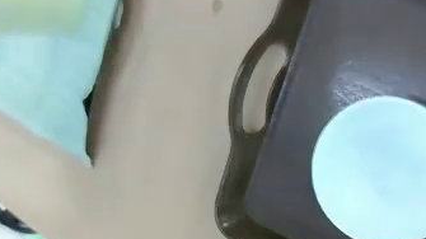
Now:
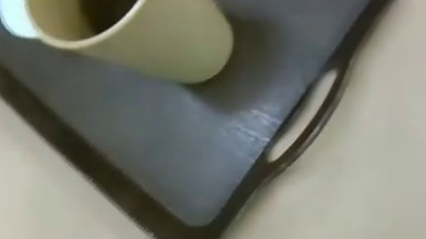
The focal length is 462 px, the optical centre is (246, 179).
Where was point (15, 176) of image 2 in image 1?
out of view
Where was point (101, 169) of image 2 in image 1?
out of view
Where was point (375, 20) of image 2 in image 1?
out of view
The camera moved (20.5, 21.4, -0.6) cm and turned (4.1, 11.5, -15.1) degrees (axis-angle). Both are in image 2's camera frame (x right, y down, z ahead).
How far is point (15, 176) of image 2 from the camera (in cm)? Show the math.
In image 1: out of view, so can't triangulate
Estimated depth ≈ 42.4 cm
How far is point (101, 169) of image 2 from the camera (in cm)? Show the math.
In image 1: out of view, so can't triangulate
Estimated depth ≈ 37.9 cm
